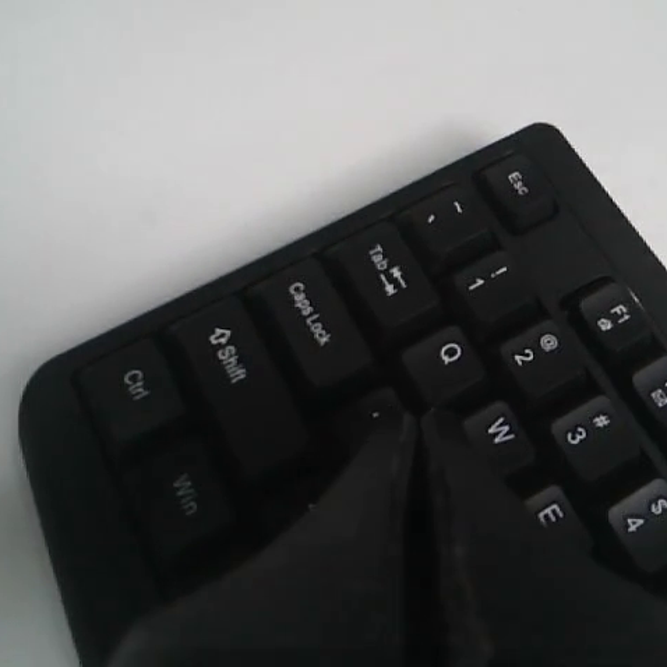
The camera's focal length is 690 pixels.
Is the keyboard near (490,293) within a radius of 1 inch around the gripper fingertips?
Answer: No
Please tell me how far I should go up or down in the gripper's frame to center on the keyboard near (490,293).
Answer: 0.9 inches up
